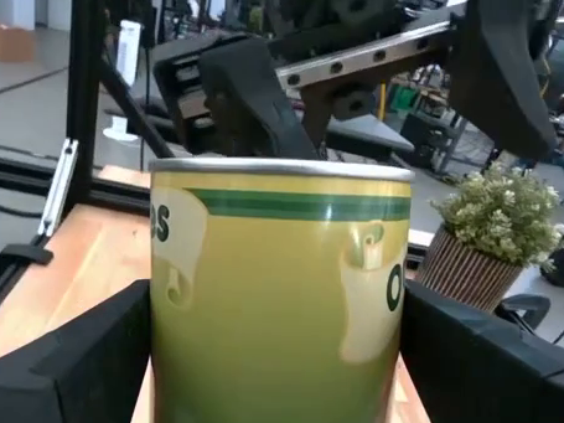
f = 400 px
Q: For the tool to point directly at the can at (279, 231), does it move up or down in the camera picture?
A: Up.
